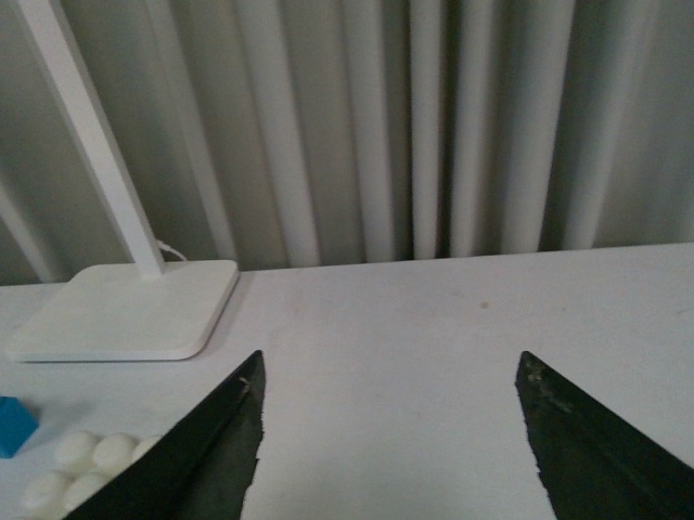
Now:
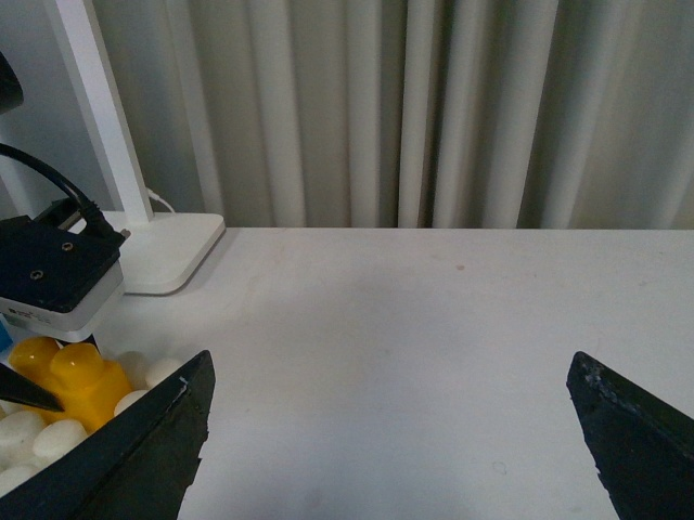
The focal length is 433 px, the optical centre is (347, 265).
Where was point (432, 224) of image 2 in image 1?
[450, 256]
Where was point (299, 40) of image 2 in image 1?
[300, 80]
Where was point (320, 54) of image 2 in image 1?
[322, 92]
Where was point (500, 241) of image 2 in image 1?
[523, 268]
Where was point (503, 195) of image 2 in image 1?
[522, 219]
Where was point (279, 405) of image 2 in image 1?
[314, 486]
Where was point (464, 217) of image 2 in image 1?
[482, 241]
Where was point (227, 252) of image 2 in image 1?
[244, 303]
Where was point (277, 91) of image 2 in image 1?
[281, 133]
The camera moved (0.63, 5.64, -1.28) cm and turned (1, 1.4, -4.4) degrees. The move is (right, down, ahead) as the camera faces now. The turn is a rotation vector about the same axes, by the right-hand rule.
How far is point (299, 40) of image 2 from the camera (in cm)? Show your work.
In image 1: (300, 80)
Lens distortion: small
With the camera's turn undone = (300, 80) rotated by (-1, -1.4, 4.4) degrees = (304, 85)
Disparity in y = 85 − 40 = 45 px
Pixels from centre = 85 − 265 = -180 px
Depth = (focal length × move down − pixels from centre × move ahead) ÷ disparity = (433 × 5.64 − (-180) × (-1.28)) ÷ 45 = (2442.12 − 230.4) ÷ 45 = 2211.72 ÷ 45 = 49.1 cm
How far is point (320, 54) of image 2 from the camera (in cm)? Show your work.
In image 1: (322, 92)
Lens distortion: small
With the camera's turn undone = (322, 92) rotated by (-1, -1.4, 4.4) degrees = (325, 99)
Disparity in y = 99 − 54 = 45 px
Pixels from centre = 99 − 265 = -166 px
Depth = (focal length × move down − pixels from centre × move ahead) ÷ disparity = (433 × 5.64 − (-166) × (-1.28)) ÷ 45 = (2442.12 − 212.48) ÷ 45 = 2229.64 ÷ 45 = 49.5 cm
